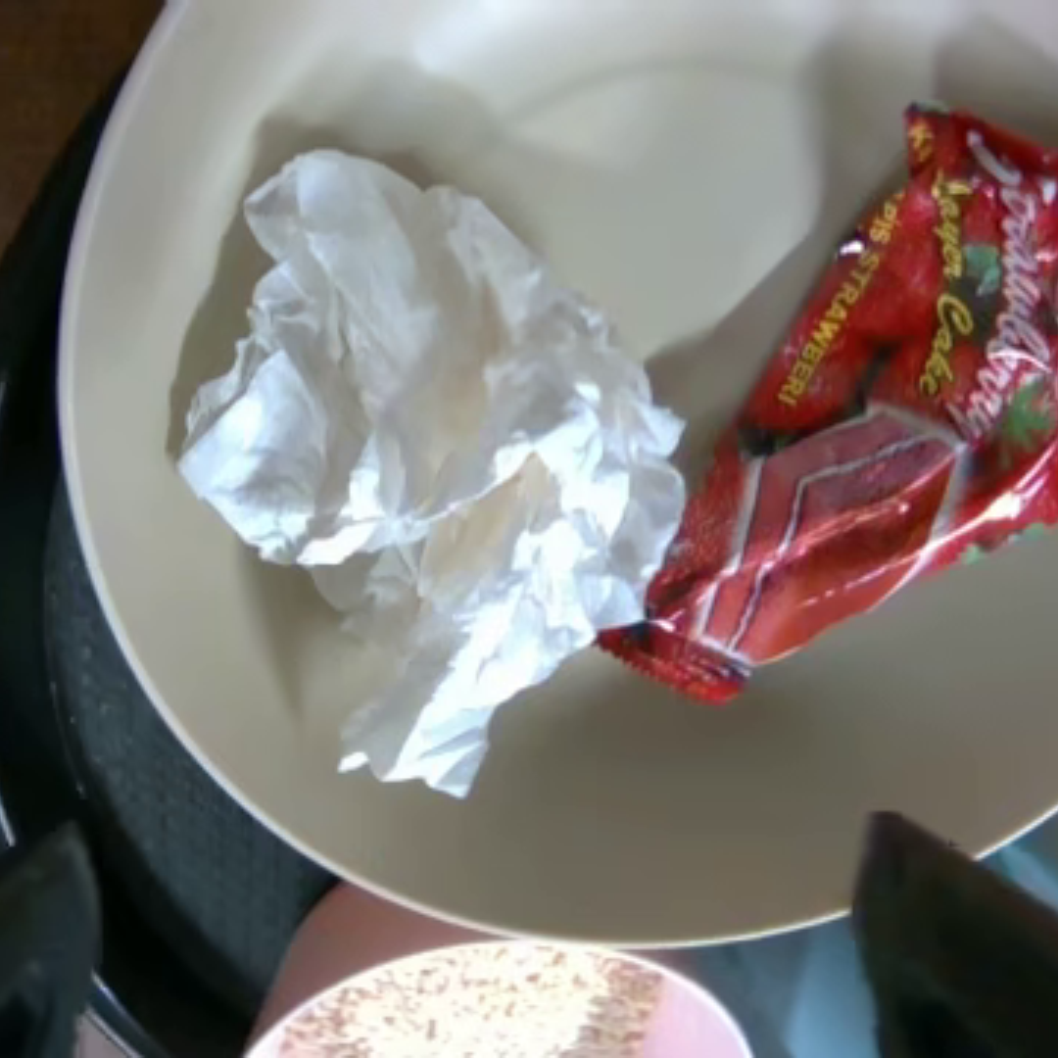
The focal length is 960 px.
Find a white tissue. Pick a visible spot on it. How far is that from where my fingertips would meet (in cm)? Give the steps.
Where the fingertips would meet: pixel (471, 869), depth ≈ 9.5 cm
White tissue: pixel (430, 436), depth ≈ 14.9 cm
Ahead = object depth - fingertip depth = 14.9 - 9.5 = 5.4 cm
Right of the fingertips ≈ -0.7 cm
Down from the fingertips ≈ -4.9 cm
Straight-line distance = √(ahead² + right² + down²) = √(5.4² + (-0.7)² + (-4.9)²) = 7.3 cm
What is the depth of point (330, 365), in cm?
15.7
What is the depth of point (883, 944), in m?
0.089
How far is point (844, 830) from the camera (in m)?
0.196
